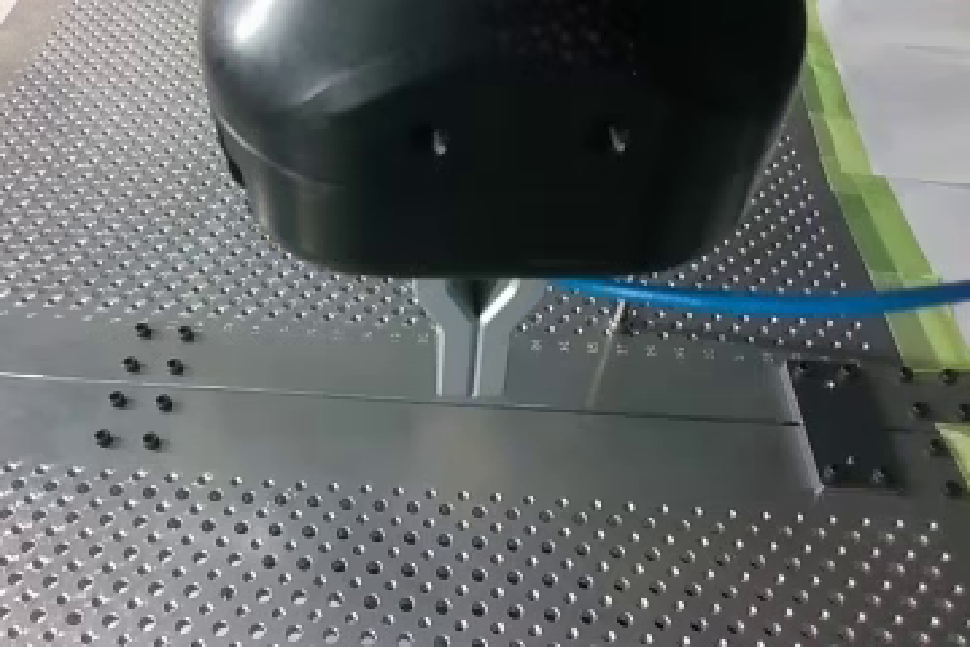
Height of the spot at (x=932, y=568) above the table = 0.0 cm
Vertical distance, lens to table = 44.1 cm
